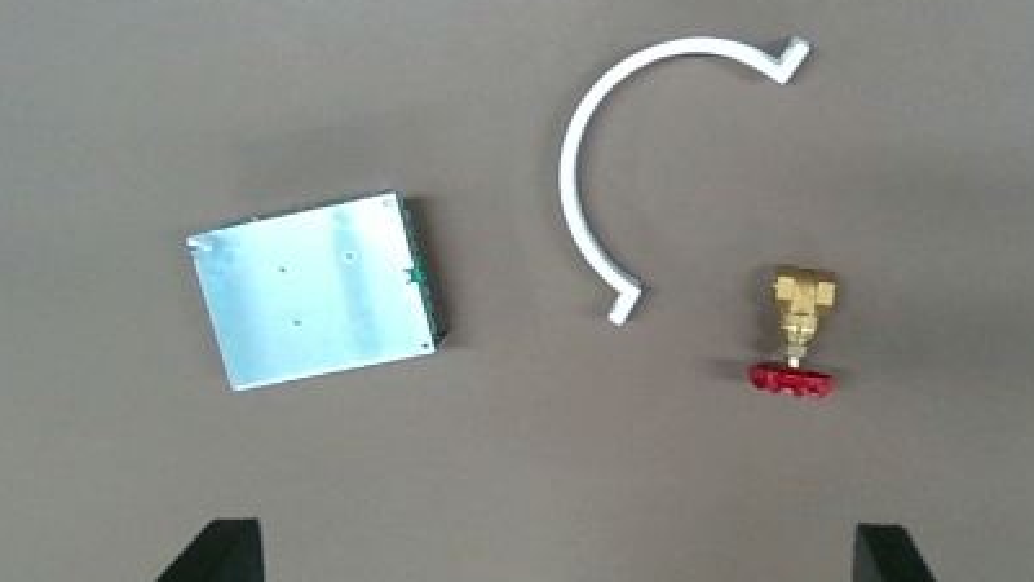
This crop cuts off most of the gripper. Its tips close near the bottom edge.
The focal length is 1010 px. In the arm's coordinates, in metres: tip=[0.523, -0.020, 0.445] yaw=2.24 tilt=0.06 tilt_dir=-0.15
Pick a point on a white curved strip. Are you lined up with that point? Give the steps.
White curved strip: pixel (572, 159)
Where the gripper would land: (638, 204)
Error right in the picture ≈ -0.037 m
Error up in the picture ≈ 0.031 m
Picture right, in the arm's axes = (cos(yaw), sin(yaw)) = (cos(2.24), sin(2.24)) = (-0.620, 0.784)
Picture up, in the arm's axes = (-sin(yaw), cos(yaw)) = (-0.784, -0.620)
Move = error right * picture right + error up * picture up = -0.037 * (-0.620, 0.784) + 0.031 * (-0.784, -0.620) = (-0.001, -0.048) m
New position = tip + move = (0.523, -0.020) + (-0.001, -0.048) = (0.522, -0.068) m
Length of the move = sqrt((-0.001)^2 + (-0.048)^2) = 0.048 m
Lined up (within 0.02 m)? 0.048 >= 0.02, so no
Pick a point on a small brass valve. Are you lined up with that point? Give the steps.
Small brass valve: pixel (794, 334)
Where the gripper would land: (638, 204)
Error right in the picture ≈ 0.092 m
Error up in the picture ≈ -0.075 m
Picture right, in the arm's axes = (cos(yaw), sin(yaw)) = (cos(2.24), sin(2.24)) = (-0.620, 0.784)
Picture up, in the arm's axes = (-sin(yaw), cos(yaw)) = (-0.784, -0.620)
Move = error right * picture right + error up * picture up = 0.092 * (-0.620, 0.784) + (-0.075) * (-0.784, -0.620) = (0.002, 0.119) m
New position = tip + move = (0.523, -0.020) + (0.002, 0.119) = (0.525, 0.099) m
Length of the move = sqrt(0.002^2 + 0.119^2) = 0.119 m
Lined up (within 0.02 m)? 0.119 >= 0.02, so no
